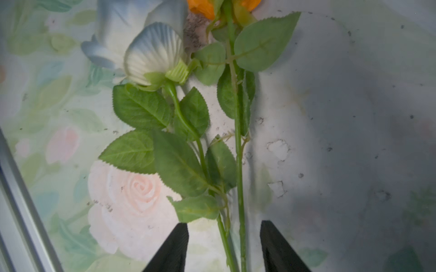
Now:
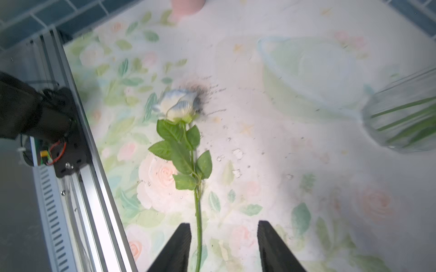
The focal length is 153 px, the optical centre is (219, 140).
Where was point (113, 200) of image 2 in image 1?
[48, 236]
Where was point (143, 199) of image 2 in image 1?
[102, 235]
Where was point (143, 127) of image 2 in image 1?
[90, 98]
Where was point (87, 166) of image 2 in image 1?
out of view
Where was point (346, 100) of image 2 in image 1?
out of view
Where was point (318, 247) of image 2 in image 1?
out of view
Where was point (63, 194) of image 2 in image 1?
out of view
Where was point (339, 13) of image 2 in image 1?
out of view
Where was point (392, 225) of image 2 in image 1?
out of view
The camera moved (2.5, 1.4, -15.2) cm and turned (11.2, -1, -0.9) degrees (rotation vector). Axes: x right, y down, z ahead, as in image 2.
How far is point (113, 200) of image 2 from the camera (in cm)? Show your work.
Match in image 1: (48, 236)
Lens distortion: small, but non-square pixels can throw off triangulation
Depth by eye ~ 29.7 cm
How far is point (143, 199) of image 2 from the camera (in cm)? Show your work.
Match in image 1: (102, 235)
Lens distortion: small, but non-square pixels can throw off triangulation
Depth by eye ~ 29.1 cm
